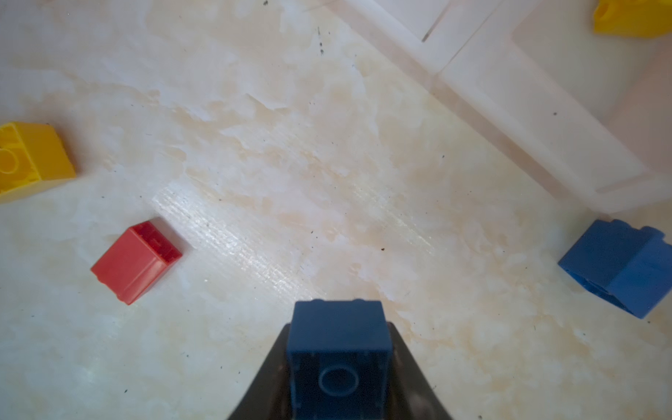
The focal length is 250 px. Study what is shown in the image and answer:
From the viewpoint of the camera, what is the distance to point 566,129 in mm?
117

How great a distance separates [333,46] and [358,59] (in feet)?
0.056

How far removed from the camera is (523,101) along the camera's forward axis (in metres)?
0.114

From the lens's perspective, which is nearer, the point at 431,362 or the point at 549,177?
the point at 549,177

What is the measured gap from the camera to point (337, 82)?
0.148m

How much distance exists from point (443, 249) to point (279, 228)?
11.4cm

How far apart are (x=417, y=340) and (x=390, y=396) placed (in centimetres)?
11.9

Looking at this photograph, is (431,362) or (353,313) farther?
(431,362)

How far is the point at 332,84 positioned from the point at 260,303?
14.7 cm

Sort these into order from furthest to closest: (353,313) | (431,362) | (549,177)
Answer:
(431,362), (549,177), (353,313)

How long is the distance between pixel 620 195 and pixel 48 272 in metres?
0.351

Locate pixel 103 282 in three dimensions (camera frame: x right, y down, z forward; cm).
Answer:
(-14.6, 4.2, 15.6)

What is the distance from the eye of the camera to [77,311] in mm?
177

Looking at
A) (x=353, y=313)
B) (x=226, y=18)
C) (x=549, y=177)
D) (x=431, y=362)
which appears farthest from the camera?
(x=431, y=362)

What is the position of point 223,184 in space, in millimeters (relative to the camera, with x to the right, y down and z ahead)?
(-74, -16, 160)

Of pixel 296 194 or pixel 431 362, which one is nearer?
pixel 296 194

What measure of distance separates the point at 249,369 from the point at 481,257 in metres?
0.183

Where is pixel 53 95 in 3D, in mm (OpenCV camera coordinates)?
(-174, -66, 148)

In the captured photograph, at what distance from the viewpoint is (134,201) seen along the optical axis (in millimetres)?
162

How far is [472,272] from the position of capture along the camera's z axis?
174mm

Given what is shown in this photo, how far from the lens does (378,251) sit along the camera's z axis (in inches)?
6.71

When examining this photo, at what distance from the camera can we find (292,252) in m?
0.170

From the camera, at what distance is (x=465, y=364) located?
7.43 inches
